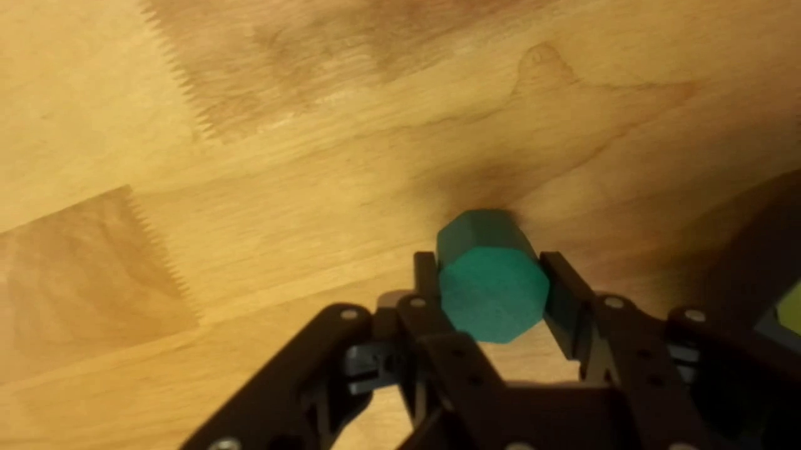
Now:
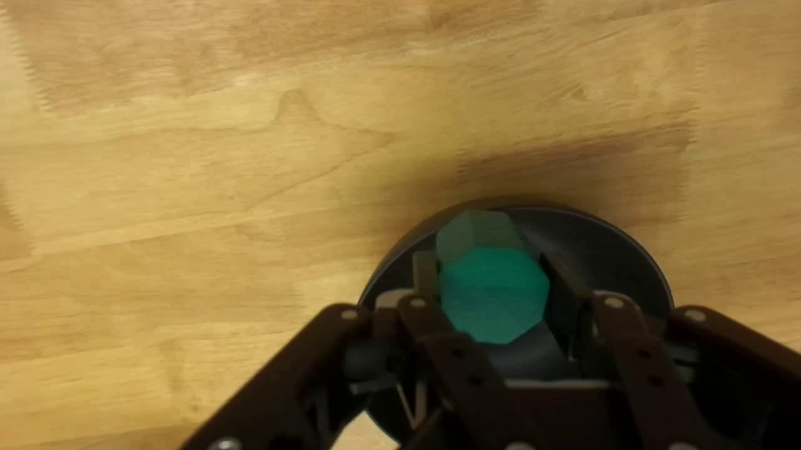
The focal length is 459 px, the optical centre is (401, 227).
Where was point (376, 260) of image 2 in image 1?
[659, 278]
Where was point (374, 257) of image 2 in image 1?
[656, 274]
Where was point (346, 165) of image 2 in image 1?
[616, 144]
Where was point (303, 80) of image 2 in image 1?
[554, 27]
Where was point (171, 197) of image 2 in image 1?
[368, 228]
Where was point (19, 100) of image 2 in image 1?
[175, 129]
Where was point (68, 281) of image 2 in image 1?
[243, 353]
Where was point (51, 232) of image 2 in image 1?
[221, 295]
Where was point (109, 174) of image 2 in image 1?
[288, 209]
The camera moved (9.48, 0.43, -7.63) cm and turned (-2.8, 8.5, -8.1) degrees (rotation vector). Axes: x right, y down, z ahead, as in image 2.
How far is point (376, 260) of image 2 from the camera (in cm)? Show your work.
Same point in image 1: (659, 278)
Lens distortion: small
Corrected for the turn = (659, 278) rotated by (2.8, -8.5, 8.1) degrees = (567, 281)
Parallax in x = 567 - 376 = 191 px
Pixels from centre = 567 - 401 = 166 px
Depth = (focal length * move right - pixels from centre * move ahead) / parallax = (459 * 9.48 - 166 * (-7.63)) / 191 = (4351.32 - (-1266.58)) / 191 = 5617.9 / 191 = 29.4 cm
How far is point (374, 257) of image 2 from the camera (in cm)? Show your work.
Same point in image 1: (656, 274)
Lens distortion: small
Corrected for the turn = (656, 274) rotated by (2.8, -8.5, 8.1) degrees = (565, 277)
Parallax in x = 565 - 374 = 191 px
Pixels from centre = 565 - 401 = 164 px
Depth = (focal length * move right - pixels from centre * move ahead) / parallax = (459 * 9.48 - 164 * (-7.63)) / 191 = (4351.32 - (-1251.32)) / 191 = 5602.64 / 191 = 29.3 cm
